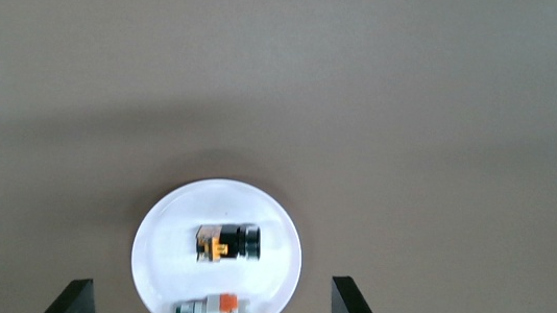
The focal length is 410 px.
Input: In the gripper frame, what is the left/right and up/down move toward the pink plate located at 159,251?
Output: 7.5 cm to the left / 9.8 cm down
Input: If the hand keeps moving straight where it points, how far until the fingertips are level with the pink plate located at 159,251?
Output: roughly 27.3 cm
